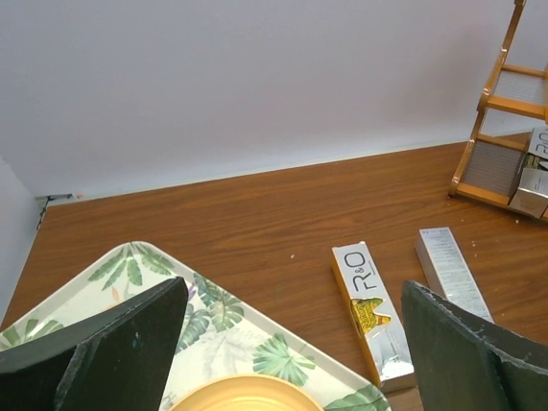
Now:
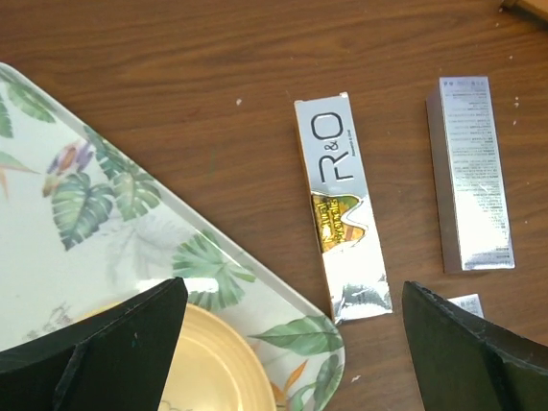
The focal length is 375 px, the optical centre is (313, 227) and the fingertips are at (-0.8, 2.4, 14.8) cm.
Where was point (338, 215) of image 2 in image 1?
[371, 310]
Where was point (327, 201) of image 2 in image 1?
[362, 302]
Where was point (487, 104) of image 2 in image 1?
[452, 241]
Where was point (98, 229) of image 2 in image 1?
[198, 339]
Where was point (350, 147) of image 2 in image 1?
[371, 270]
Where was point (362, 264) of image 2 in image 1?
[392, 338]
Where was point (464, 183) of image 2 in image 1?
[450, 285]
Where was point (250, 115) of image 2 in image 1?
[301, 263]
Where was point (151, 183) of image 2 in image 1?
[238, 305]
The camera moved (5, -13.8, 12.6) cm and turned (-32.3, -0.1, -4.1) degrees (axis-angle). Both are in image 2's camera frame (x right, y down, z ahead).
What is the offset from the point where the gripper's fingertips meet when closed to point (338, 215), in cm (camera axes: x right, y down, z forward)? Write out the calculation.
Match in image 1: (371, 310)
Lens distortion: small
Corrected for the turn = (371, 310) rotated by (32.3, 0.1, 4.1) degrees = (375, 96)
Shift in y = 96 - 215 = -119 px
Pixels from centre = 96 - 227 = -131 px
Depth = (focal length · move down - pixels from centre · move ahead) / shift = (375 · (-13.8) - (-131) · 12.6) / (-119) = (-5175 - (-1650.6)) / (-119) = -3524.4 / (-119) = 29.6 cm
Right of the camera = (x - centre x) · depth / focal length = (338 - 313) · 29.6 / 375 = 2.0 cm
Down from the camera = (y - centre y) · depth / focal length = (215 - 227) · 29.6 / 375 = -0.9 cm
From the fingertips = (right, down, depth) - fingertips = (2.0, -0.9, 29.6) - (-0.8, 2.4, 14.8) = (2.8, -3.3, 14.8) cm
Between the fingers? no
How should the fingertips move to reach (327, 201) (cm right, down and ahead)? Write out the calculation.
Match in image 1: (362, 302)
Lens distortion: small
Corrected for the turn = (362, 302) rotated by (32.3, 0.1, 4.1) degrees = (367, 87)
Shift in y = 87 - 201 = -114 px
Pixels from centre = 87 - 227 = -140 px
Depth = (focal length · move down - pixels from centre · move ahead) / shift = (375 · (-13.8) - (-140) · 12.6) / (-114) = (-5175 - (-1764)) / (-114) = -3411 / (-114) = 29.9 cm
Right of the camera = (x - centre x) · depth / focal length = (327 - 313) · 29.9 / 375 = 1.1 cm
Down from the camera = (y - centre y) · depth / focal length = (201 - 227) · 29.9 / 375 = -2.1 cm
From the fingertips = (right, down, depth) - fingertips = (1.1, -2.1, 29.9) - (-0.8, 2.4, 14.8) = (1.9, -4.5, 15.1) cm
Between the fingers? no
